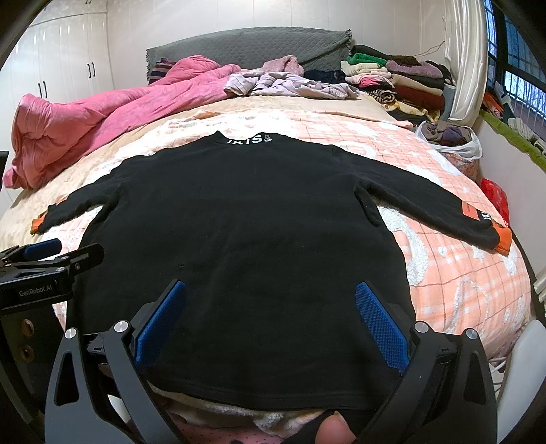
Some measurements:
[request] how about the point at [257, 142], is it farther than 20 centimeters from the camera
True or false?
[reply] True.
[request] Depth estimate for the sleeves at pixel [433, 208], please. In cm, please. Number only.
[reply] 25.1
[request] What's the distance from my viewpoint to the point at [143, 156] (cm)? Number only.
[reply] 38.8
